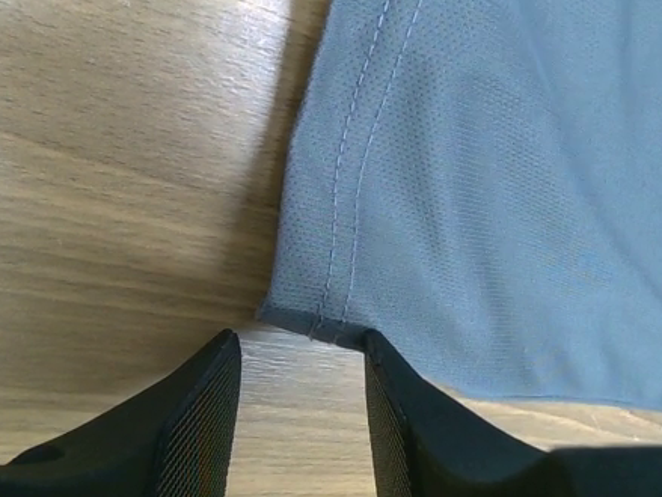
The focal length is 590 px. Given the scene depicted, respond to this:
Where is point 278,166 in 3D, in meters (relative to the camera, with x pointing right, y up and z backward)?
(-0.013, 0.019, -0.141)

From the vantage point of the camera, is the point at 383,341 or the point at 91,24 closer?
the point at 91,24

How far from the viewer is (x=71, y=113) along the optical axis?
0.119 metres

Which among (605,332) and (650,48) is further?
(605,332)

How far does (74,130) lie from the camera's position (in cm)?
12.0

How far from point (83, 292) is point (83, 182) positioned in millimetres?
25

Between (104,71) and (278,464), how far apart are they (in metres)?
0.118

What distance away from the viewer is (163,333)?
14.3 centimetres

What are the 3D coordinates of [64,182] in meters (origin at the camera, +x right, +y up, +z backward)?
(-0.056, 0.014, -0.122)

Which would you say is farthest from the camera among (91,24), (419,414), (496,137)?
(496,137)

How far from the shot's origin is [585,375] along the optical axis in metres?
0.214

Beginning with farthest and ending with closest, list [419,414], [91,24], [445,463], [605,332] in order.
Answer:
[605,332]
[91,24]
[419,414]
[445,463]

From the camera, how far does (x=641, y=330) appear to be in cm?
22.0

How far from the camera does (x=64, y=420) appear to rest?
0.460 feet

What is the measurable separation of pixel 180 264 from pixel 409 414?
72 mm

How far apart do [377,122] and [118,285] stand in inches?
2.83

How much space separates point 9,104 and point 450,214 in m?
0.107

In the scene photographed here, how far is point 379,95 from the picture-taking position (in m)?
0.141

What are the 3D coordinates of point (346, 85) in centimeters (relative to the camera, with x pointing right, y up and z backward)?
(0.3, 3.8, -13.8)

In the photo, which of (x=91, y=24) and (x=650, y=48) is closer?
(x=91, y=24)

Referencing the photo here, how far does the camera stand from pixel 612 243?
0.642ft

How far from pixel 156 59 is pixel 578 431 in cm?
20.6

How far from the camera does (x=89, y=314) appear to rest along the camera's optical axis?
0.440ft
